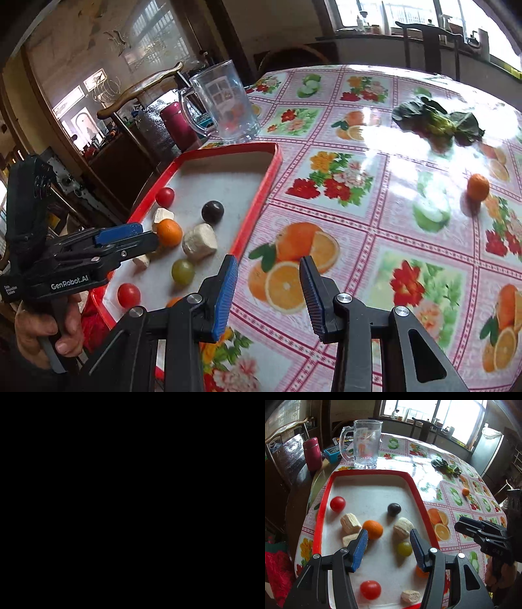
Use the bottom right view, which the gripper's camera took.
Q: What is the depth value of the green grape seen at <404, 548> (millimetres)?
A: 148 millimetres.
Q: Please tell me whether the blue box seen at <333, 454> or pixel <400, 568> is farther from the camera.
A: The blue box seen at <333, 454>.
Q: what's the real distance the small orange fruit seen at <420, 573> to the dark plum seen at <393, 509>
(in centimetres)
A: 12.9 centimetres.
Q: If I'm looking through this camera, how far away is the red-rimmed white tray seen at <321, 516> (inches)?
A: 6.1 inches.
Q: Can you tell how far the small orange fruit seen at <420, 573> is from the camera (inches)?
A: 5.0 inches.
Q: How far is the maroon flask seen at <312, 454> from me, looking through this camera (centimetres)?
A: 25.1 centimetres.
